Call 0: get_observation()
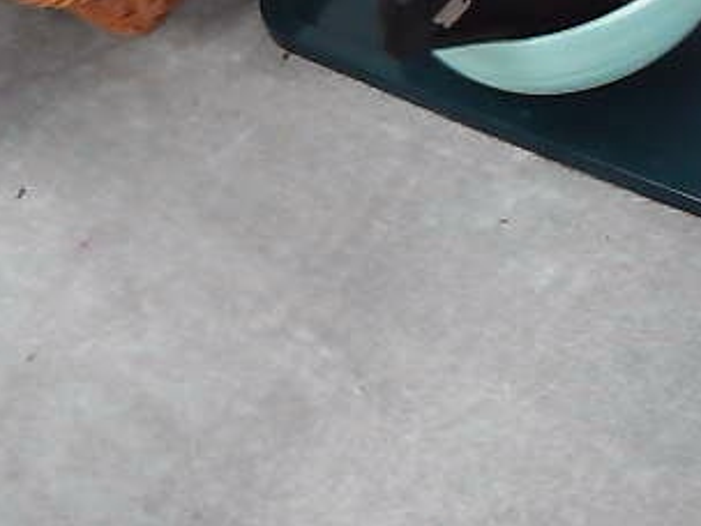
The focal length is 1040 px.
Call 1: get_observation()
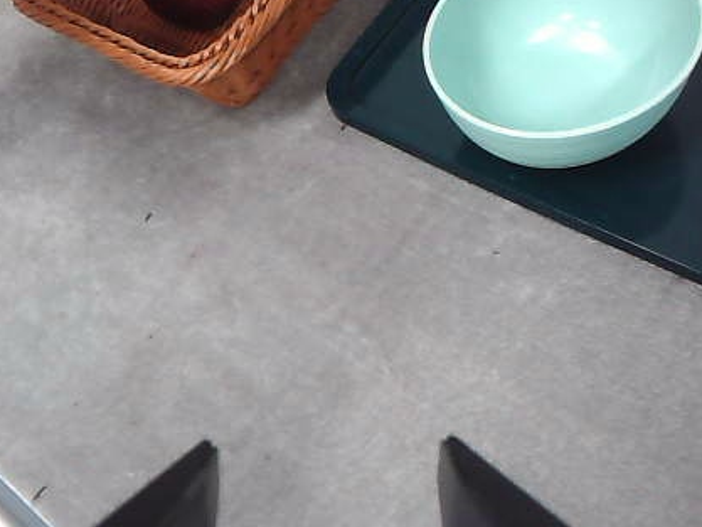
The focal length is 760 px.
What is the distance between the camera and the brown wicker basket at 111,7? 20.2 inches.
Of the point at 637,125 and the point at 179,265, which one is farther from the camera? Farther: the point at 179,265
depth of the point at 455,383 Maybe 13.3 inches.
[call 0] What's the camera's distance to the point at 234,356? The point at 234,356 sits about 14.2 inches away.
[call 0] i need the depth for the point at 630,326 It's roughly 13.1 inches from the lens.
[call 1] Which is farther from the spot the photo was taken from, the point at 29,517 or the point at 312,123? The more distant is the point at 312,123.
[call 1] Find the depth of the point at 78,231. Somewhere near 17.3 inches.
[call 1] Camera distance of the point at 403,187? 15.6 inches, roughly.
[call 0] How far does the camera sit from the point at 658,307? It's about 13.2 inches away.
